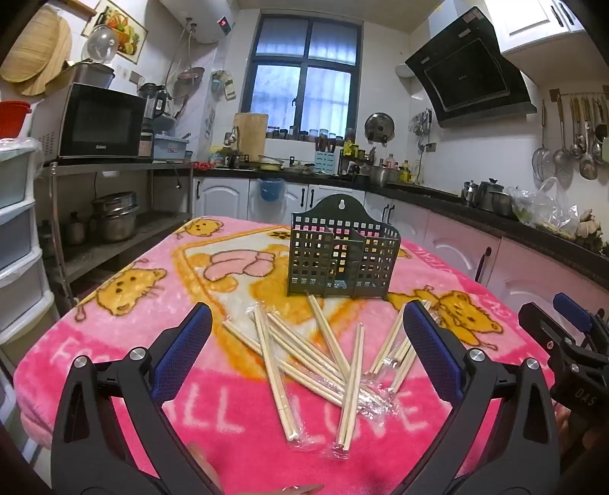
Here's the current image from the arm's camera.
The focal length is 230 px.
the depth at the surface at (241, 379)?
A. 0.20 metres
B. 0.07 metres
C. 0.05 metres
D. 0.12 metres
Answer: A
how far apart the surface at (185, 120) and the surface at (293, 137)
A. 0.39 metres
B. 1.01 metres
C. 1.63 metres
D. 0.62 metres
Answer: B
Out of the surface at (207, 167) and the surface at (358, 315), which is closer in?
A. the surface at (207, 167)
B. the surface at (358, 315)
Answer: B
